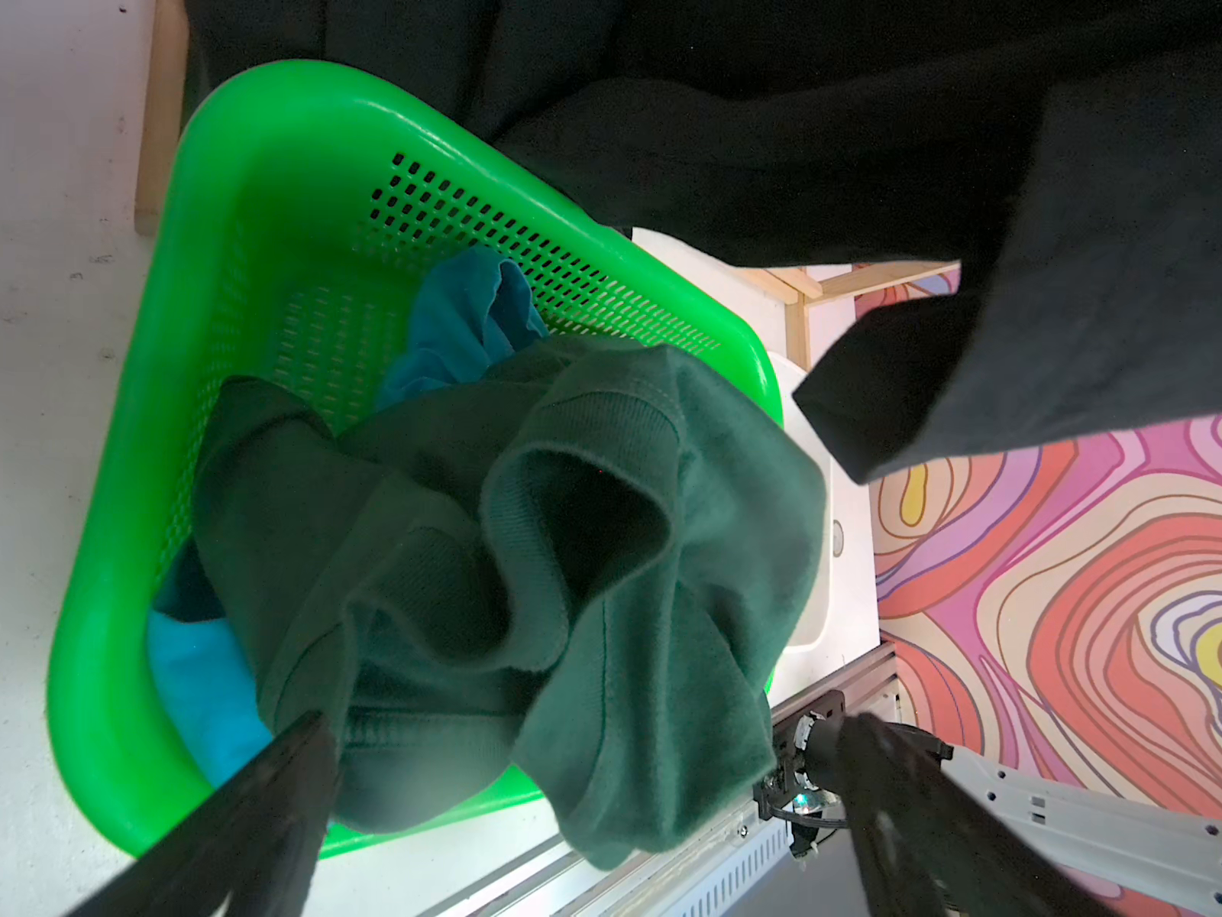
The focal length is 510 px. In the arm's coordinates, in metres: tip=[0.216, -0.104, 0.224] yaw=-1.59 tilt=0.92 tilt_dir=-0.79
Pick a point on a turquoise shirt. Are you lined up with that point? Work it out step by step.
Turquoise shirt: pixel (192, 683)
Where the gripper would land if it went straight down: (418, 668)
Error right in the image ≈ -0.046 m
Error up in the image ≈ -0.006 m
Image right, in the arm's axes = (cos(yaw), sin(yaw)) = (cos(-1.59), sin(-1.59)) = (-0.019, -1.000)
Image up, in the arm's axes = (-sin(yaw), cos(yaw)) = (1.000, -0.019)
Move = error right × image right + error up × image up = -0.046 × (-0.019, -1.000) + (-0.006) × (1.000, -0.019) = (-0.005, 0.046) m
Goal = tip + move = (0.216, -0.104) + (-0.005, 0.046) = (0.211, -0.058) m
Distance to move = √((-0.005)² + 0.046²) = 0.046 m
Lined up (within 0.02 m)? 0.046 ≥ 0.02, so no
